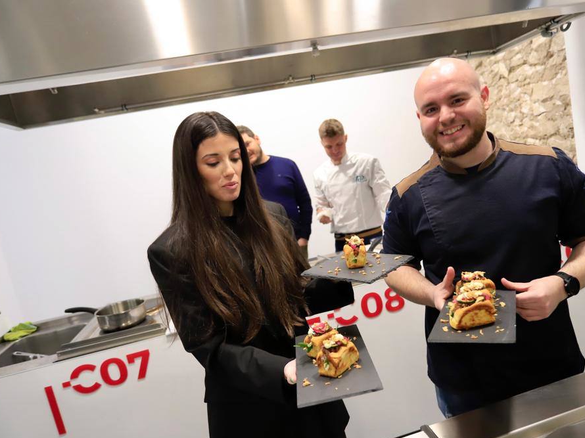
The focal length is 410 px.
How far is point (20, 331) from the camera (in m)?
2.754
